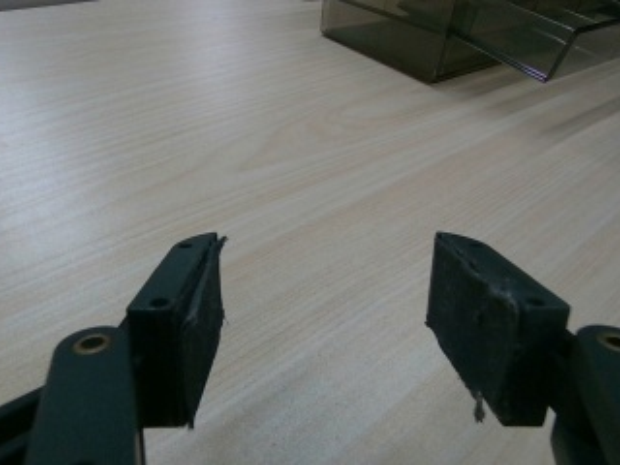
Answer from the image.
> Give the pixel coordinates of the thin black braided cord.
Not in view.
> How far into the scene is the box at (425, 43), counting from the camera (cm)? Digits only.
40
> What's the range from the camera to pixel (146, 43) (cm)? Digits only.
45
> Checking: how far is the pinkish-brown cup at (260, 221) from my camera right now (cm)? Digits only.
Can't see any pinkish-brown cup.
> Is pixel (413, 351) farther from the camera than pixel (196, 55)?
No.
